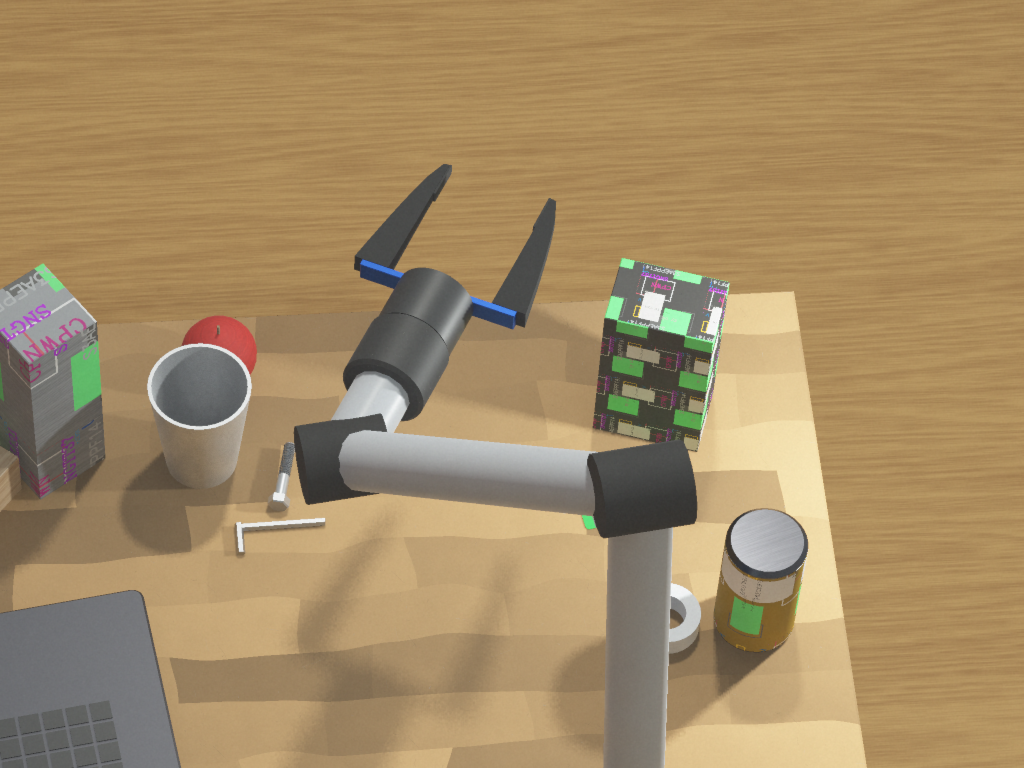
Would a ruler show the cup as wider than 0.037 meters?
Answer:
yes
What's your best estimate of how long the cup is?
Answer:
about 0.12 meters
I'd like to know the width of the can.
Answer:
about 0.07 meters
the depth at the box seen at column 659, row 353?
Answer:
about 3.50 meters
